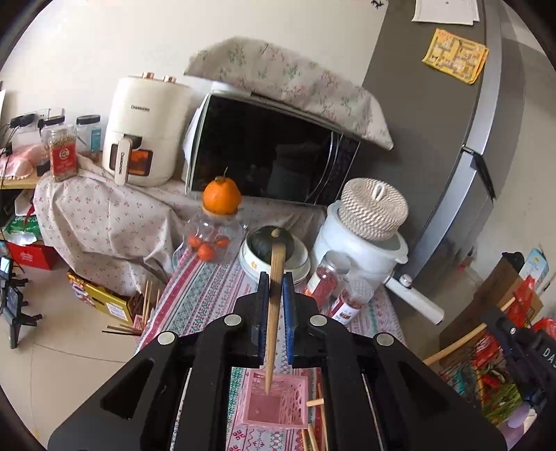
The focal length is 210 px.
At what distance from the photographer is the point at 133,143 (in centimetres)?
41.9

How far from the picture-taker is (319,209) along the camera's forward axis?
2.357 feet

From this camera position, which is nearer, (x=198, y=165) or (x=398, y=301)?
(x=198, y=165)

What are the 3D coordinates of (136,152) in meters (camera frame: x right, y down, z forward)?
(-0.363, -0.190, 0.437)

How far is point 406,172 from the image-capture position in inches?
24.36

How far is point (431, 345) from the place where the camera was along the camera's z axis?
837 millimetres

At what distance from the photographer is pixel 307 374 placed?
1.065 ft

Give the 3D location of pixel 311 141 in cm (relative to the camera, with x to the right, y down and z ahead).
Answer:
(9.0, -22.8, 54.0)

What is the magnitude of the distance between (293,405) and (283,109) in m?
0.577

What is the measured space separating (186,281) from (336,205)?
1.344 feet

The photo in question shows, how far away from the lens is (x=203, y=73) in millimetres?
309

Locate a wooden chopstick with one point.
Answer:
[272, 319]

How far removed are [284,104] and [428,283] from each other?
88.6cm

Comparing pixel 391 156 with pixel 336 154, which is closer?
pixel 336 154

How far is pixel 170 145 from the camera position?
49.9cm

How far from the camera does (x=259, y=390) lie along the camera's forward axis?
0.718 ft

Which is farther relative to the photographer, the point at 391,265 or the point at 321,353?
the point at 391,265

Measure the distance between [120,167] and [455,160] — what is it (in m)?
0.907

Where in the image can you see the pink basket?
[278, 403]
